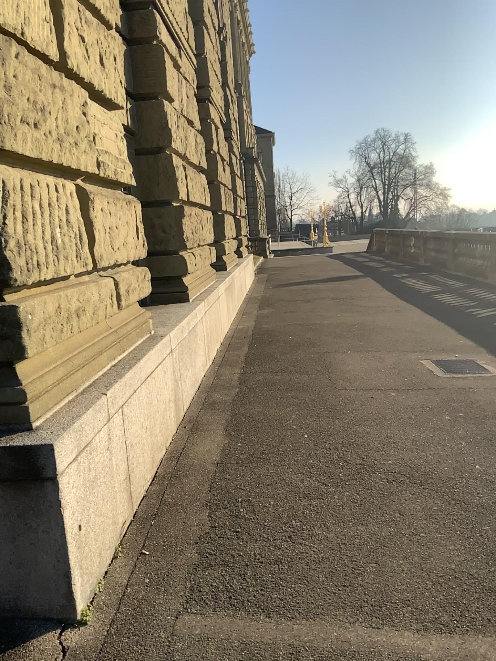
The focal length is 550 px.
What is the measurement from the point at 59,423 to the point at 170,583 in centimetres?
82

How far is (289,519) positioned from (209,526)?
0.41 m

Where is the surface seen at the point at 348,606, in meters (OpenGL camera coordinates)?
(0.40, -1.10, -2.14)

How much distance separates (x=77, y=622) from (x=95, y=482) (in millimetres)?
518

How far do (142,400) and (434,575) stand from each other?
171 cm

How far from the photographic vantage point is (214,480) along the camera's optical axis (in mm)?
3258

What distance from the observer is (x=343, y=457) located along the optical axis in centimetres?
350

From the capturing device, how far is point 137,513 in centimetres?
292

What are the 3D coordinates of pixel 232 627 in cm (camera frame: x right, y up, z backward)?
(-5, -113, -204)

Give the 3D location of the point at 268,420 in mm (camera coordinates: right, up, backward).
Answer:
(167, -747, -4207)

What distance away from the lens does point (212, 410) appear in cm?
453

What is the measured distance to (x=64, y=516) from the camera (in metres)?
2.05

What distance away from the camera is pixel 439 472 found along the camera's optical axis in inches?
126

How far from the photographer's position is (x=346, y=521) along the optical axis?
2.74m

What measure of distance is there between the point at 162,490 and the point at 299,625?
50.8 inches

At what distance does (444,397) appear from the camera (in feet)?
14.9

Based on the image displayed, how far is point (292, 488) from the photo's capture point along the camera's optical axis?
3.12 meters
